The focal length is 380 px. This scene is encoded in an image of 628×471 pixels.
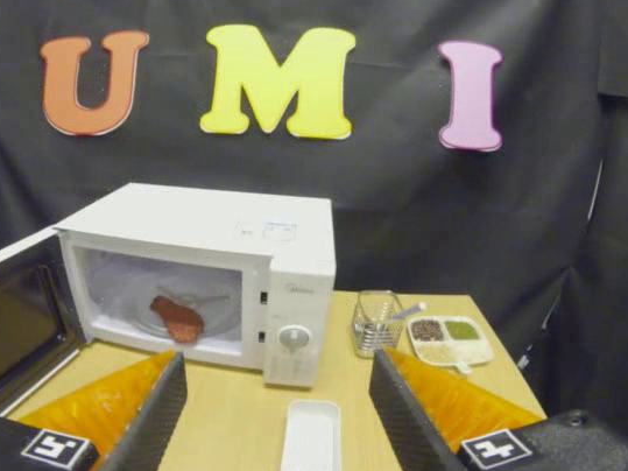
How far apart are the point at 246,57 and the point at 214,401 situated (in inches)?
31.92

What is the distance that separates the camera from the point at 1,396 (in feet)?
1.121

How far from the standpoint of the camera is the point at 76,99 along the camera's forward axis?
0.758m

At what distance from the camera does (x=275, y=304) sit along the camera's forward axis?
1.490ft

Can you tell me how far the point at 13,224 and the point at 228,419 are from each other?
3.069 ft

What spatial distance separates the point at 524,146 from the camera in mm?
843

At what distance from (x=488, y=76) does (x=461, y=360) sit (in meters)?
0.724

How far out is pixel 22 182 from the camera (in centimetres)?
79.9

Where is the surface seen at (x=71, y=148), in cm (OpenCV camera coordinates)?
(-62.9, -25.2, 81.0)

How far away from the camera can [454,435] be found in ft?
0.288

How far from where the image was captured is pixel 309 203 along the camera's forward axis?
668mm

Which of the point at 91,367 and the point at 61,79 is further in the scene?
the point at 61,79

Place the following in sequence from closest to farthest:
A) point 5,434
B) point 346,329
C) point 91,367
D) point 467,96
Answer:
point 5,434 → point 91,367 → point 346,329 → point 467,96

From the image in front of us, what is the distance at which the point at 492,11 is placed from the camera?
0.715 meters

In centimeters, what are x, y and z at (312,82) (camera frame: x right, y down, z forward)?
(0.5, -40.2, 81.0)

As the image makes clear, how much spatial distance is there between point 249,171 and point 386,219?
359mm

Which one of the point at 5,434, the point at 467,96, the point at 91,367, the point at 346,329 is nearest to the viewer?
the point at 5,434

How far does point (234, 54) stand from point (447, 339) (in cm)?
84.6

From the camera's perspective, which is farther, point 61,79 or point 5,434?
point 61,79

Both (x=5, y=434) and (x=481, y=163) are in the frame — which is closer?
(x=5, y=434)

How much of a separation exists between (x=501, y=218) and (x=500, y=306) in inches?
12.45

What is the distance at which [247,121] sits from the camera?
842 mm

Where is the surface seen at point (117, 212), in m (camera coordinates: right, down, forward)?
(-0.314, -0.038, 0.543)
